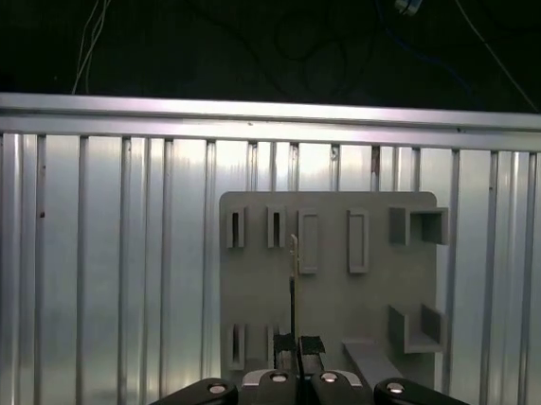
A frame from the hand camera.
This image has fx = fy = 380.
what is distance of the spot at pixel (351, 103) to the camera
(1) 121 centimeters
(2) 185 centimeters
1
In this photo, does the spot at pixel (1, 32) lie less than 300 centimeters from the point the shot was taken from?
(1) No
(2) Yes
2
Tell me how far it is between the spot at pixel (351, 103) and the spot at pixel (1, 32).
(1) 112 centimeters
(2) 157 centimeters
1
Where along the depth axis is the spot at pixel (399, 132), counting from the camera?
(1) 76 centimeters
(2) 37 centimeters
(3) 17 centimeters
2
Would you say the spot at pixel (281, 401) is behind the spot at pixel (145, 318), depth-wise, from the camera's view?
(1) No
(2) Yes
1
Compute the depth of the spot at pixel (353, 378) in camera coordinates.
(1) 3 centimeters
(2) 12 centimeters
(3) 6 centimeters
2
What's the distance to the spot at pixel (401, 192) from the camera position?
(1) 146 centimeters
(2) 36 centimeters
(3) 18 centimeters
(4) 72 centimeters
2
